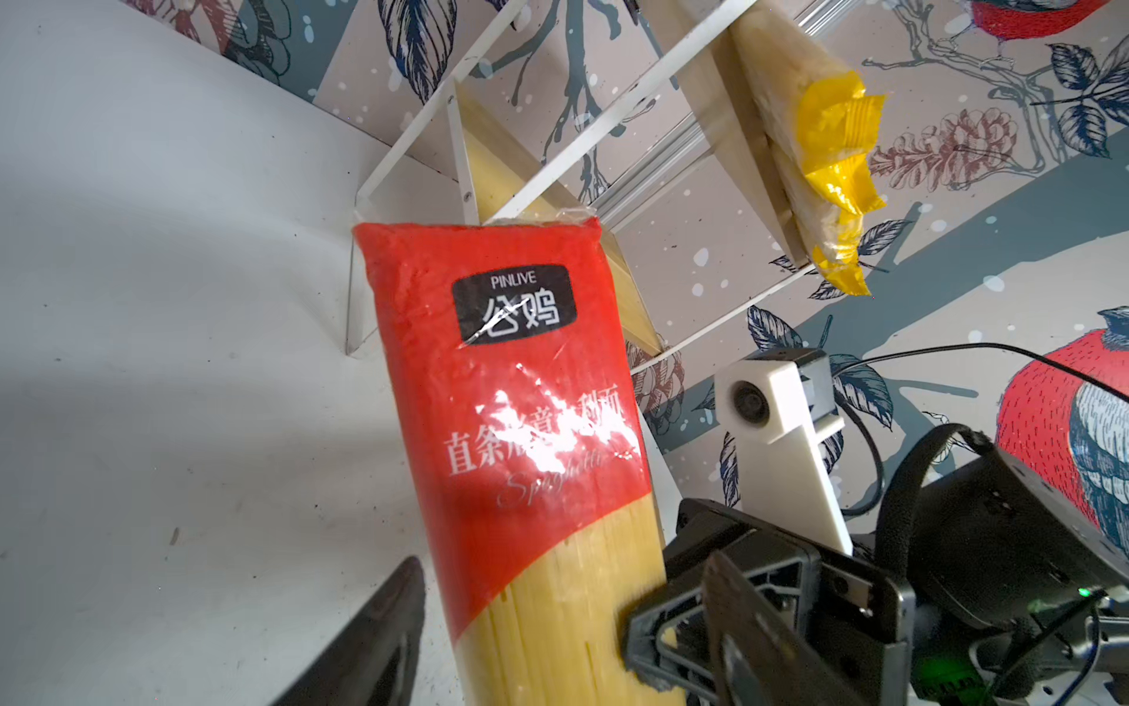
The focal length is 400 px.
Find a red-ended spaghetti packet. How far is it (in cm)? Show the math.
Location: (495, 302)
Edge pixels: (416, 486), (640, 436)
Size in pixels = sqrt((640 - 416)^2 + (486 - 436)^2) = 230 px
Real size: about 7.8 cm
Depth = focal length * real size / size in pixels = 400 * 7.8 / 230 = 13.6 cm
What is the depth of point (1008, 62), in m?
0.57
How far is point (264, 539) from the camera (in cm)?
22.8
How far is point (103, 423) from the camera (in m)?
0.20
